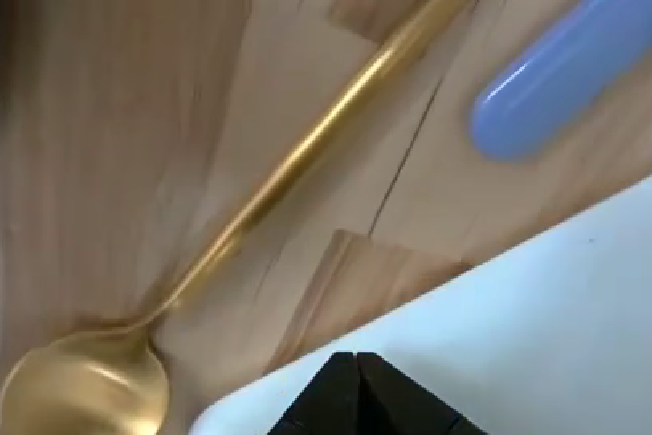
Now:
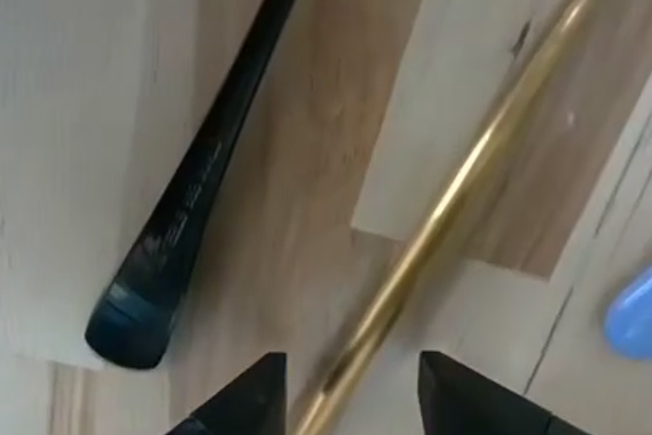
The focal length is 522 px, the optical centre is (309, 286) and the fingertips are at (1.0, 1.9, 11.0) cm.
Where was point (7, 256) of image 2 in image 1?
out of view
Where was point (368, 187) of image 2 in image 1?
out of view
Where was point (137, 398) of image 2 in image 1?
out of view
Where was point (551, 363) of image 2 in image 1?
[415, 166]
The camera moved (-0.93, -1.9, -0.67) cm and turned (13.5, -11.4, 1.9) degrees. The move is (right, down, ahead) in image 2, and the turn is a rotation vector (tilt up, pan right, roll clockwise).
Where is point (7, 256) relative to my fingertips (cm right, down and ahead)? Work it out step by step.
Same point in image 1: out of view, so can't triangulate
Depth ≈ 10.4 cm
Right of the camera = (x − centre x) × depth ÷ focal length = (7 − 309) × 10.4 ÷ 522 = -6.0 cm
Down from the camera = (y − centre y) × depth ÷ focal length = (256 − 286) × 10.4 ÷ 522 = -0.6 cm
From the fingertips = (right, down, depth) − fingertips = (-6.0, -0.6, 10.4) − (1.0, 1.9, 11.0) = (-7.0, -2.5, -0.6) cm
Between the fingers? no
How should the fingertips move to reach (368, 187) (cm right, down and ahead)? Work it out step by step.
Same point in image 1: out of view, so can't triangulate
Depth ≈ 10.0 cm
Right of the camera = (x − centre x) × depth ÷ focal length = (368 − 309) × 10.0 ÷ 522 = 1.1 cm
Down from the camera = (y − centre y) × depth ÷ focal length = (187 − 286) × 10.0 ÷ 522 = -1.9 cm
From the fingertips = (right, down, depth) − fingertips = (1.1, -1.9, 10.0) − (1.0, 1.9, 11.0) = (0.1, -3.8, -1.0) cm
Between the fingers? no
